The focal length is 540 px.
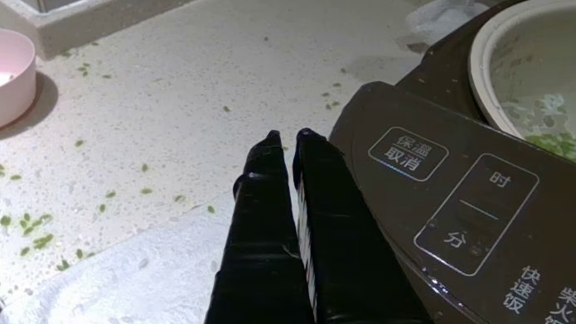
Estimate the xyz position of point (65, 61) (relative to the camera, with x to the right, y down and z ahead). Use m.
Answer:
(-0.205, -0.092, 0.478)

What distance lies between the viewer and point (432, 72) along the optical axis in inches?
9.78

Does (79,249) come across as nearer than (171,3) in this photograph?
Yes

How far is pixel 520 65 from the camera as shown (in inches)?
12.01

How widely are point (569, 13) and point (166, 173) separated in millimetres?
276

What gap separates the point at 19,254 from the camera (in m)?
0.336

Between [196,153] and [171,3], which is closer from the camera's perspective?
[196,153]

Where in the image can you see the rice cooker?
[550, 271]

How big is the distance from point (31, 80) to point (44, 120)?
4.2 centimetres

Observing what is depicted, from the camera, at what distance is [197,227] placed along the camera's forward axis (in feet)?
1.145

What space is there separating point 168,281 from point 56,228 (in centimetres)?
9.3

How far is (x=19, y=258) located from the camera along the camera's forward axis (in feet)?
1.099

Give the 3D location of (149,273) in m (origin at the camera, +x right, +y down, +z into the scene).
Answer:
(-0.086, 0.069, 0.322)

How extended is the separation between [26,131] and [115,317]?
19.9 cm

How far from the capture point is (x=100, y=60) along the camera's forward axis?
0.480 metres

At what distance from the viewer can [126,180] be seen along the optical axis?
380mm

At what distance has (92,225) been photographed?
1.159 ft
